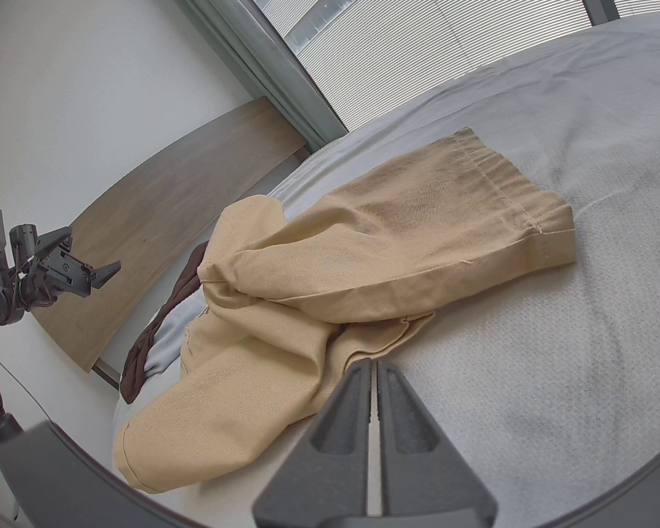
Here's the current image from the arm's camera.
Prompt: Depth estimate for the spot at pixel <506, 383>, please.
A) 15 mm B) 31 mm C) 64 mm
Response: C

Prompt: Depth estimate for the spot at pixel <585, 266>, please.
A) 43 mm B) 61 mm
Response: B

Prompt: Depth estimate for the spot at pixel <555, 238>, please.
A) 36 mm B) 66 mm
Response: B

Prompt: Depth estimate for the spot at pixel <283, 151>, please.
A) 589 mm B) 2493 mm C) 5128 mm D) 1212 mm
Response: D

